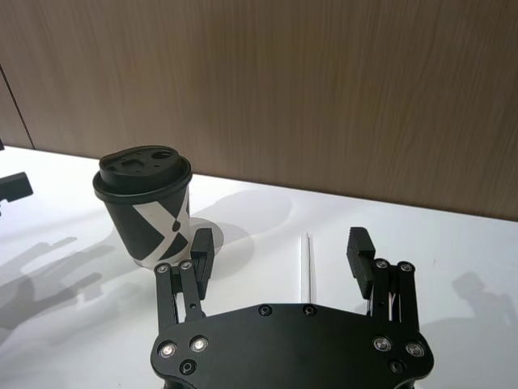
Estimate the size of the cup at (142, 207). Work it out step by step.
True size ≈ 12.3 cm
Endpoints: (142, 146), (142, 266)
Apparent size = 266 − 146 = 120 px
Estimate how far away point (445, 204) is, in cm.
39.3
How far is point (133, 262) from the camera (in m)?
0.339
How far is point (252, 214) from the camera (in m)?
0.411
